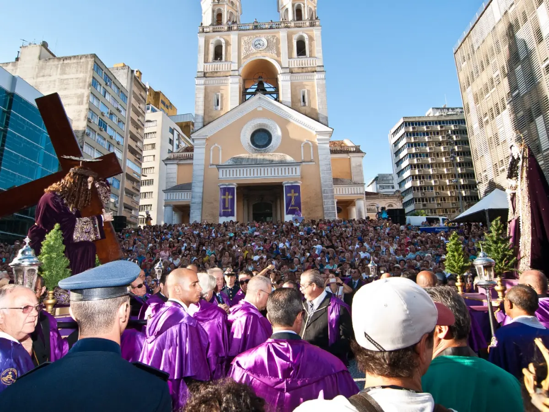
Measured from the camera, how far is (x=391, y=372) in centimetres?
136

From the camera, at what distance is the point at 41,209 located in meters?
5.23

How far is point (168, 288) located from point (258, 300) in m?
1.01

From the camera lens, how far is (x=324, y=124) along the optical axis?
26.2 m

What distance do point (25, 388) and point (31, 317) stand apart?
1382 mm

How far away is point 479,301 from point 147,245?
44.3 ft

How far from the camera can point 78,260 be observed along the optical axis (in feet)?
17.9

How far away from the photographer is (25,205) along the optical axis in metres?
6.43

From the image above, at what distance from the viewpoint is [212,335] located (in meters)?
3.53

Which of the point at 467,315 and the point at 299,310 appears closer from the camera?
the point at 467,315

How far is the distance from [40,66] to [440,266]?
46109mm

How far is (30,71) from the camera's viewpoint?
130 ft

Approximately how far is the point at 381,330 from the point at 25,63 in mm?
50966

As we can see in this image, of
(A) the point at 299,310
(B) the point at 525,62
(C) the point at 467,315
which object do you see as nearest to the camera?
(C) the point at 467,315

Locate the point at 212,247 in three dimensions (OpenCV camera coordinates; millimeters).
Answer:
(-2569, 1703, 14281)

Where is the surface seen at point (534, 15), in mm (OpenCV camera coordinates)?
(18673, -13704, 24969)

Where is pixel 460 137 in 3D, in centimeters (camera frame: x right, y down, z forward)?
(3346, -1239, 6247)

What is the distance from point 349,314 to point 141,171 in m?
50.6

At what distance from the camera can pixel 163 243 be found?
1502 centimetres

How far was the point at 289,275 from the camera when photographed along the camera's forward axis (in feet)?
30.5

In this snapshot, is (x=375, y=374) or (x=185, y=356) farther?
(x=185, y=356)

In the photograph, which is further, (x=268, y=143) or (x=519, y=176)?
(x=268, y=143)

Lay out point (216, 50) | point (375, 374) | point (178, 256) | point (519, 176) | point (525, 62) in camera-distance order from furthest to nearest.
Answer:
point (216, 50)
point (525, 62)
point (178, 256)
point (519, 176)
point (375, 374)
